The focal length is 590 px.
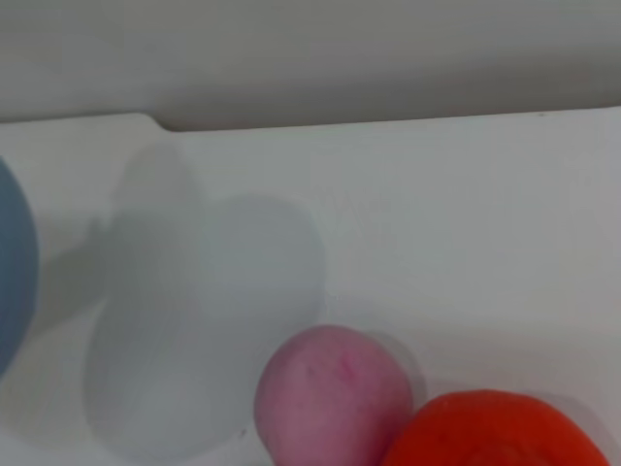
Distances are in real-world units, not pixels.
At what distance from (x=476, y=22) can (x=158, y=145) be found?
9.72 inches

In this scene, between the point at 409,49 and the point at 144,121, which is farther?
the point at 144,121

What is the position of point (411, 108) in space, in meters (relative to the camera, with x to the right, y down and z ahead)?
(0.062, -0.082, 0.384)

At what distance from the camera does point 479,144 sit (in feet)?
1.10

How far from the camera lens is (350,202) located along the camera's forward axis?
1.139ft

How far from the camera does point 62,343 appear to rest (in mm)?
370

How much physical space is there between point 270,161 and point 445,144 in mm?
116

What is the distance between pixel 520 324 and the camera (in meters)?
0.28

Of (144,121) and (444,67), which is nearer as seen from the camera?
(444,67)

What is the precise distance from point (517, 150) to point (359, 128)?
10.1cm

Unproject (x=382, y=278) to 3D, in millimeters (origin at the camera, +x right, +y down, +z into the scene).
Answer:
(35, 23, 313)

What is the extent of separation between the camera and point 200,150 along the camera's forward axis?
423mm

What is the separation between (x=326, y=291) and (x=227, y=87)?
7.01 inches

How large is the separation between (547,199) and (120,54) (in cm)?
30.1

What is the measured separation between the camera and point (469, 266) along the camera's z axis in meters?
0.30

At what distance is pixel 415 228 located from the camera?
32.2 cm

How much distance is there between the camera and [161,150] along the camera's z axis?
44.0 cm

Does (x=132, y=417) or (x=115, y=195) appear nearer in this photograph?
(x=132, y=417)

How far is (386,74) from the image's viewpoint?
36.3 cm

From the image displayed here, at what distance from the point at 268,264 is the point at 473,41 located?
6.68 inches

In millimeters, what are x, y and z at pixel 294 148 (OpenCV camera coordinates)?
(-15, -57, 390)
